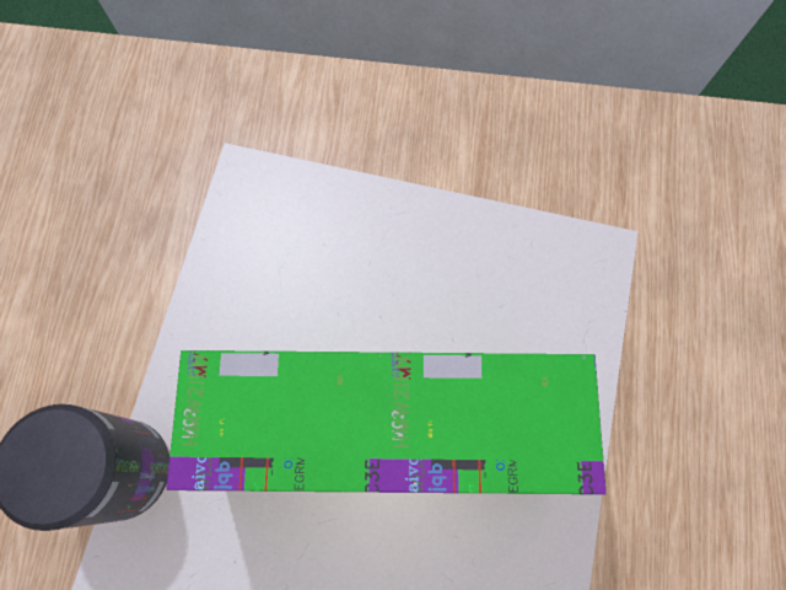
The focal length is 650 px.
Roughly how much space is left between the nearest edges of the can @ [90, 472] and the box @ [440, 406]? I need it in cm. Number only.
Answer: 4.1
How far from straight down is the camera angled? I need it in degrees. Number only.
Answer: 16
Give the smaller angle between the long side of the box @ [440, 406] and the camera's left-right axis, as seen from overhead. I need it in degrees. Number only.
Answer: 1
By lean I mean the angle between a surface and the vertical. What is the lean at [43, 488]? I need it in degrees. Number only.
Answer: 90
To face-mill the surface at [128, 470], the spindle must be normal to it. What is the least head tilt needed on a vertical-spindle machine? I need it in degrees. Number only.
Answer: 90
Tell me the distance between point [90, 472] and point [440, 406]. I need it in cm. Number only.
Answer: 21.2
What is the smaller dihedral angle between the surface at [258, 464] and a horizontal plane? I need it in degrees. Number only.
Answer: 0
